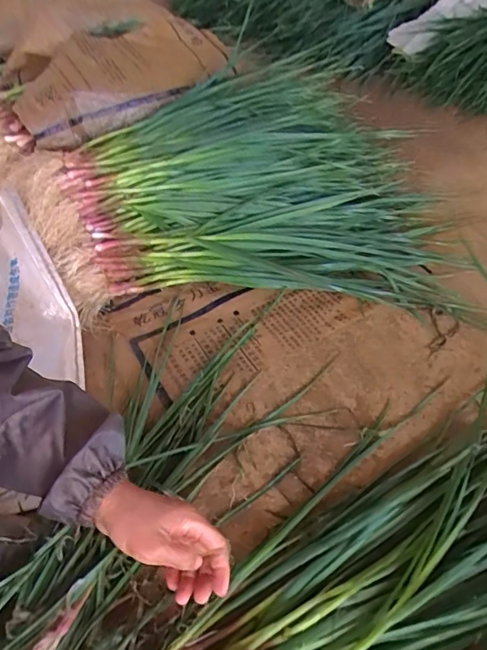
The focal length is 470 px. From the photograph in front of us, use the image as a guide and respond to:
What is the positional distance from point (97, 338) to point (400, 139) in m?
0.727

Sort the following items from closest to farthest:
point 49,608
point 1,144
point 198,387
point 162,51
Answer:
1. point 49,608
2. point 198,387
3. point 1,144
4. point 162,51

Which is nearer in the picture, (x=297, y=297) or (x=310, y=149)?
(x=297, y=297)

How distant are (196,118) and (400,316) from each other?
1.802 ft

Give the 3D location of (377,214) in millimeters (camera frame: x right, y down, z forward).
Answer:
(253, -209, 884)

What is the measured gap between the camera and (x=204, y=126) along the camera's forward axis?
900 millimetres

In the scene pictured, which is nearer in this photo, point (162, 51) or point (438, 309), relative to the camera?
point (438, 309)

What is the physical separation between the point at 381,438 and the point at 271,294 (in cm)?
30.5

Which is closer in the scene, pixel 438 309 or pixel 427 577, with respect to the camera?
pixel 427 577

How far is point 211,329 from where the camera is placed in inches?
29.58

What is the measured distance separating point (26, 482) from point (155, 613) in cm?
19.9

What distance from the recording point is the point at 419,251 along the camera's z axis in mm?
819

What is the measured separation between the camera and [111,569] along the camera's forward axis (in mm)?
503

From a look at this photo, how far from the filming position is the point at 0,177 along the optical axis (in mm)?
894

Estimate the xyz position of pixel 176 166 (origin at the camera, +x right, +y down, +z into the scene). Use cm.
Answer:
(-11.7, -28.0, 82.4)

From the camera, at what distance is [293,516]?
1.800 feet

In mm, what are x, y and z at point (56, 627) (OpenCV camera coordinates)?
(-181, 293, 454)

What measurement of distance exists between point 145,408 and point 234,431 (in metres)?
0.134

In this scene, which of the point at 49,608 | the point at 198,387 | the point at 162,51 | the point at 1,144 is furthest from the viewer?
the point at 162,51

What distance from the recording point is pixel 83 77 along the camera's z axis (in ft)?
3.075

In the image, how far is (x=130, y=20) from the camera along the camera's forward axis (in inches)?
47.58

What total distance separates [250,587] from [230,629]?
44mm

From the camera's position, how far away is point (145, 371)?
2.300 ft
